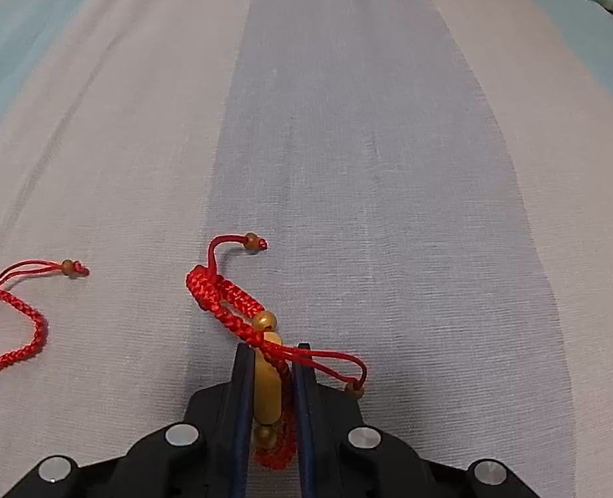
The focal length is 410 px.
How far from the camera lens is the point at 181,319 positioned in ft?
0.447

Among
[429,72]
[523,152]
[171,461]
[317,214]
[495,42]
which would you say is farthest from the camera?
[495,42]

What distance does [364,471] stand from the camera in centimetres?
6.8

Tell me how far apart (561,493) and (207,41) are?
29.3 centimetres

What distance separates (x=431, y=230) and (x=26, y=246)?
17.2cm

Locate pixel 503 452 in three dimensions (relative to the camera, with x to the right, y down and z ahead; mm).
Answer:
(71, 71, 121)

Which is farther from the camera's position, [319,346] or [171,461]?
[319,346]

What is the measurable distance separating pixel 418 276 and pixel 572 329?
7.5cm

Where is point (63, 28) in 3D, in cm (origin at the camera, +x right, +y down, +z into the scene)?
(-18.1, -17.0, 23.7)

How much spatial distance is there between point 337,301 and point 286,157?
70 mm

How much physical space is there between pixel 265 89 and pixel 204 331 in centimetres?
12.9

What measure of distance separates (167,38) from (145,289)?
17.4 centimetres

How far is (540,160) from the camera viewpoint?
0.631 feet

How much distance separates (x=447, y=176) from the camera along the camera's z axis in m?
0.179

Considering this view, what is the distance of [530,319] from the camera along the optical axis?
0.480 ft

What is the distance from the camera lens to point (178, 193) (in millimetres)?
163

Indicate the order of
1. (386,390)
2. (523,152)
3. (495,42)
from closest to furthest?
(386,390), (523,152), (495,42)

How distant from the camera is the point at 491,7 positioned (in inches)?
11.34

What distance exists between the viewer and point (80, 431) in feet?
0.370

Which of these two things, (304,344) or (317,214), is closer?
(304,344)

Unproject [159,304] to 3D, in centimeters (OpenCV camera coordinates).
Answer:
(-5.2, 2.0, 13.8)

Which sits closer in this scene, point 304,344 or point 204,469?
point 204,469

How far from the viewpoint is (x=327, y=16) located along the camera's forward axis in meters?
0.247
